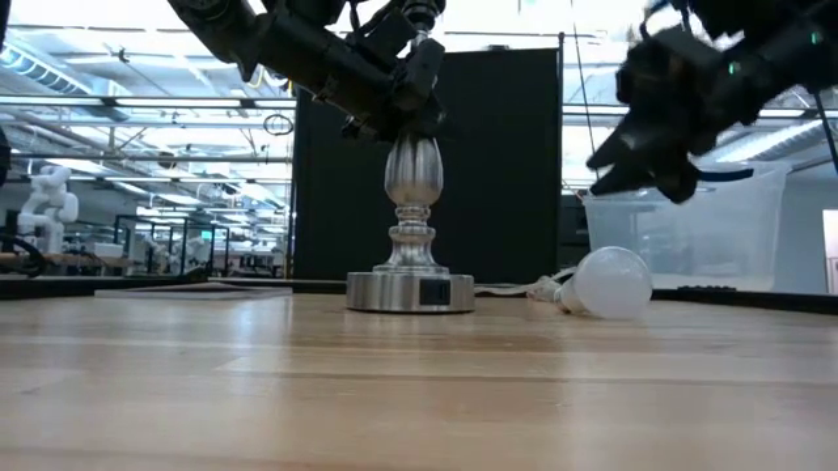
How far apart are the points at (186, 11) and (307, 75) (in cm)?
10.8
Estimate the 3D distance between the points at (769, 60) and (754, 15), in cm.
4.0
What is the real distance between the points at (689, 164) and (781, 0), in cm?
14.3
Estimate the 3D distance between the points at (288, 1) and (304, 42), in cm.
5.6
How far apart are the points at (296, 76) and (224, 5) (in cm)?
7.9
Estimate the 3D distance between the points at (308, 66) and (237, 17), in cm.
7.2
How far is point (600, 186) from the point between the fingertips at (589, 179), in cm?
2.0
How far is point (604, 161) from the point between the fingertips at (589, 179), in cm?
2.8
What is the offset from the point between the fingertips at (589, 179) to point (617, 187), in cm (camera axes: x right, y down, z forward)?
2.7, 0.6, 0.6
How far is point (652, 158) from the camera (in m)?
0.398
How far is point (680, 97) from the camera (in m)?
0.329
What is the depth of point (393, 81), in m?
0.359
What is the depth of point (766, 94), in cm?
34.6
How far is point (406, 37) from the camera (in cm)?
41.2
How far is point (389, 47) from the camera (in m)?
0.404
